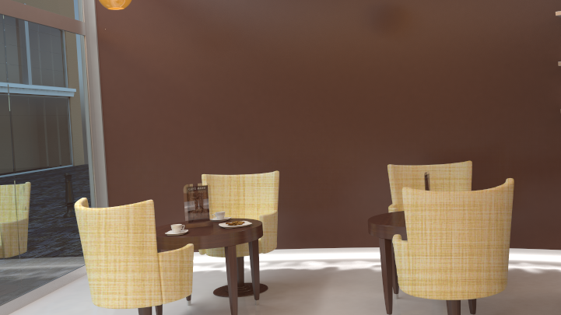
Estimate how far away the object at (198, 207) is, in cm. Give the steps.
Endpoints: (196, 184), (199, 225)
Physical size ≈ 31.9 cm
Apparent size = sqrt((199 - 196)^2 + (225 - 184)^2) = 41 px
Focal length ≈ 690 px
Distance = focal length * physical size / apparent size = 690 * 31.9 / 41 = 536.9 cm
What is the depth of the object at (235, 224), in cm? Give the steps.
Endpoints: (219, 226), (251, 222)
Physical size ≈ 24.7 cm
Apparent size = sqrt((251 - 219)^2 + (226 - 222)^2) = 32 px
Distance = focal length * physical size / apparent size = 690 * 24.7 / 32 = 532.6 cm
